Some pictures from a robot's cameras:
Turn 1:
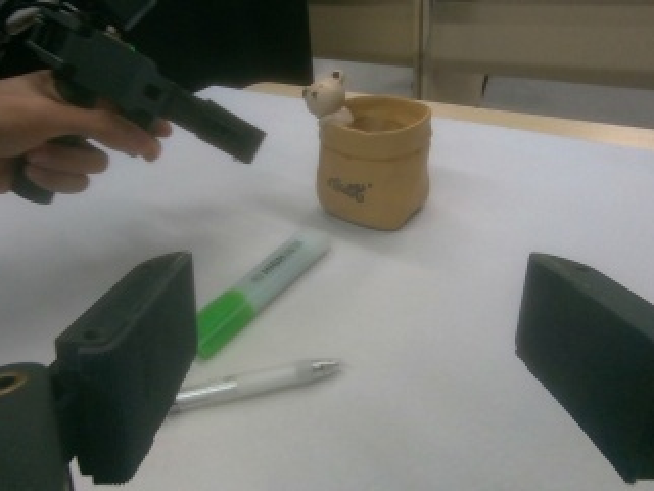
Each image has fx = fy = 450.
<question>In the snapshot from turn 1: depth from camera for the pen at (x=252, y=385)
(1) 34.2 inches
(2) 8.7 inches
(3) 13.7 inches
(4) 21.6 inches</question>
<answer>2</answer>
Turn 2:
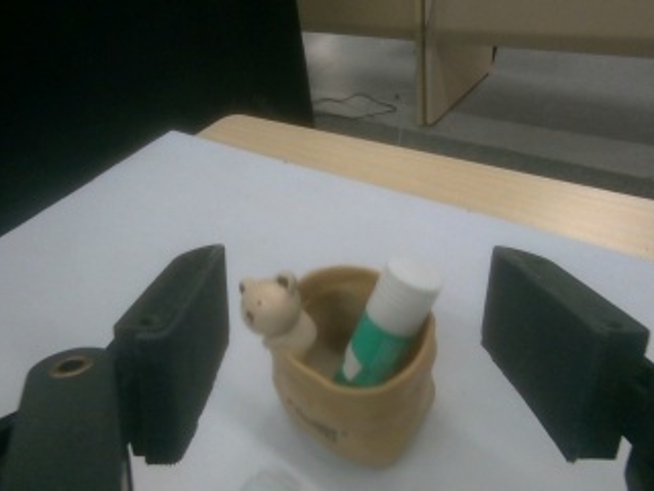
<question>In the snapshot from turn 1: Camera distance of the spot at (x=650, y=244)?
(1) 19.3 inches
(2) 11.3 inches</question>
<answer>2</answer>
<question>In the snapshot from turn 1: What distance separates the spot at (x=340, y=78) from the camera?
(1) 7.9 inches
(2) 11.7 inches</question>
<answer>2</answer>
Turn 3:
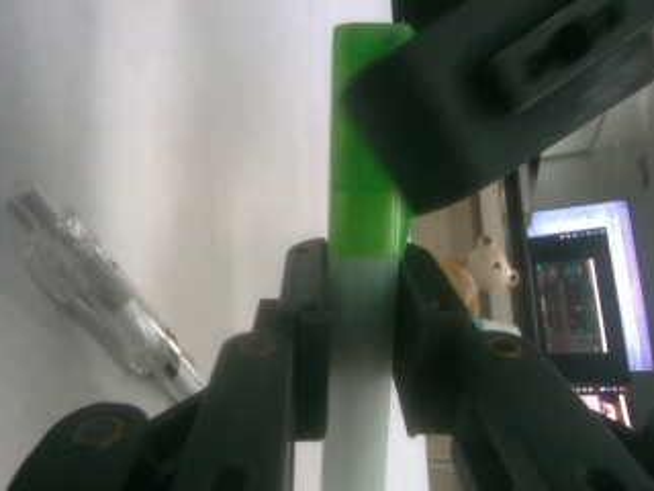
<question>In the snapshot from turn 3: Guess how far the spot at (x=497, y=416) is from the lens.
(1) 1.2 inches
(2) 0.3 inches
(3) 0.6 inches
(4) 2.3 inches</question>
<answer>4</answer>
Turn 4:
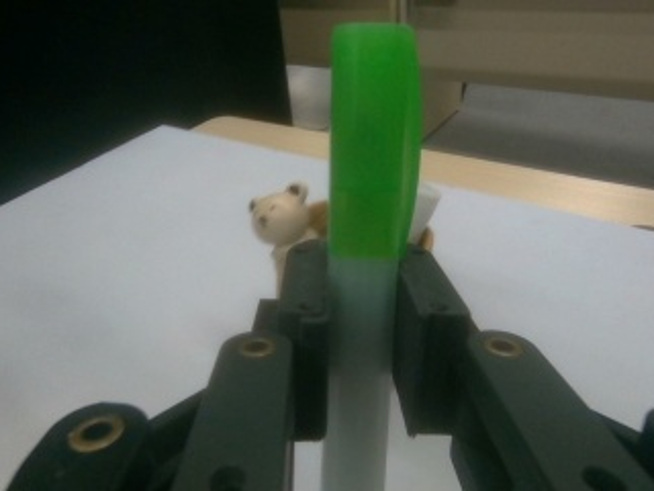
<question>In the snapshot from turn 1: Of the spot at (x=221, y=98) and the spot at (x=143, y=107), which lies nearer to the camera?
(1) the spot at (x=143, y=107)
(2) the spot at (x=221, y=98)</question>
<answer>1</answer>
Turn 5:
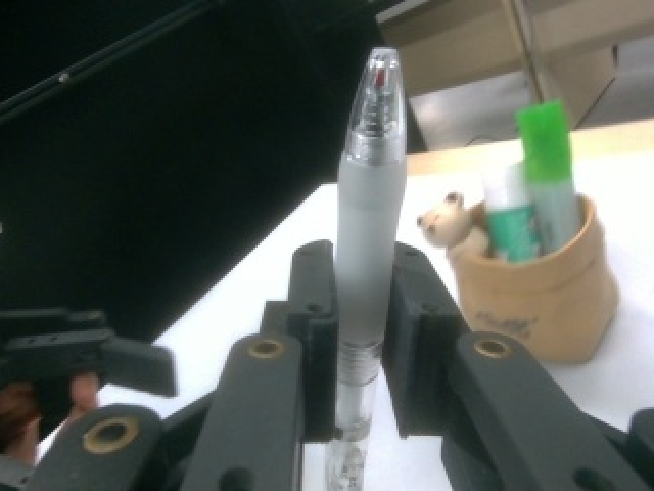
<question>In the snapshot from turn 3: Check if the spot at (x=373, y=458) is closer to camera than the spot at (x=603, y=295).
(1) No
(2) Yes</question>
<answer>2</answer>
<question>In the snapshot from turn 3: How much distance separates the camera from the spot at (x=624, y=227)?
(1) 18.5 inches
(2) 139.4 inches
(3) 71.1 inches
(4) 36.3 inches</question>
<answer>2</answer>
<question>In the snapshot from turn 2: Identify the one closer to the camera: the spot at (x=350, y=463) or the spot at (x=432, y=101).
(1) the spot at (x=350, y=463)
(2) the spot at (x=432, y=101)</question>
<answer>1</answer>
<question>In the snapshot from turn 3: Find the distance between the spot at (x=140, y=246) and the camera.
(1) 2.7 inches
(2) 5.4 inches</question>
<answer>2</answer>
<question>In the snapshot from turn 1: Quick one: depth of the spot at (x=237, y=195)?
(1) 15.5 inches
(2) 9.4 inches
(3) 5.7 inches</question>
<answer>1</answer>
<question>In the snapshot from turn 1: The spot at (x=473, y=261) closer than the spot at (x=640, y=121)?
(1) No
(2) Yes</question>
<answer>2</answer>
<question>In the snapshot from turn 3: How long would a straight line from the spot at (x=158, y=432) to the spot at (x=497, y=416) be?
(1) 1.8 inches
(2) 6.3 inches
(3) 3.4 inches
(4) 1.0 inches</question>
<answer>1</answer>
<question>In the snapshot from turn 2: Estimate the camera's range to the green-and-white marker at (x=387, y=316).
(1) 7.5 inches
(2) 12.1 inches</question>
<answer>1</answer>
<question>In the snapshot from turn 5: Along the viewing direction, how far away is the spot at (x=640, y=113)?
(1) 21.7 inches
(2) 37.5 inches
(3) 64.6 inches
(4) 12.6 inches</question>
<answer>3</answer>
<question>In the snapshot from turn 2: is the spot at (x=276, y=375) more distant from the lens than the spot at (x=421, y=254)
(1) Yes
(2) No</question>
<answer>2</answer>
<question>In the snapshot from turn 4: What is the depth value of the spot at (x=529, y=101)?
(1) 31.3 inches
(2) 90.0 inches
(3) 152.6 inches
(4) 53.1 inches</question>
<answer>2</answer>
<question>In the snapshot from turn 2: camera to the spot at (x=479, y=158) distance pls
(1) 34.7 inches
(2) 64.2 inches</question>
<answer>2</answer>
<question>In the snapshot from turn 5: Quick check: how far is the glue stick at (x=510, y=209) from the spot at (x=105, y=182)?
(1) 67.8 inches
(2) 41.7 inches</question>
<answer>2</answer>
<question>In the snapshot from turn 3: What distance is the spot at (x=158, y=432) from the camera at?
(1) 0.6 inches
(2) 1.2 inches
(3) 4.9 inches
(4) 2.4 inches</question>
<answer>4</answer>
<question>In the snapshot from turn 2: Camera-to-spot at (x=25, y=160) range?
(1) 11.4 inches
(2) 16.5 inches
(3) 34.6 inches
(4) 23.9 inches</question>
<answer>3</answer>
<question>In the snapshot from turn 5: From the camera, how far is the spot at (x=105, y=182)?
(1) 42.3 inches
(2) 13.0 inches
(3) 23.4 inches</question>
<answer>1</answer>
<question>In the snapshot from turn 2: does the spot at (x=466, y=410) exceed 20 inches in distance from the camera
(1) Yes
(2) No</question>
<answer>2</answer>
